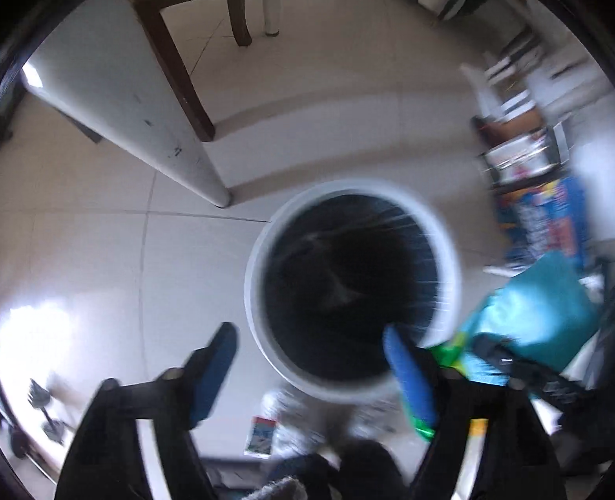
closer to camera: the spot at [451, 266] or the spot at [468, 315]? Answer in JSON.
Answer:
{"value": "spot at [451, 266]"}
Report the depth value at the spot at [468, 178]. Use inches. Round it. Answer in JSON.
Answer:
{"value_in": 21}
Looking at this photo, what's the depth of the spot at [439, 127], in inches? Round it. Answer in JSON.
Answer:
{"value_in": 21}
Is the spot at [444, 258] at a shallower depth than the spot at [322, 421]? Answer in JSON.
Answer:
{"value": true}
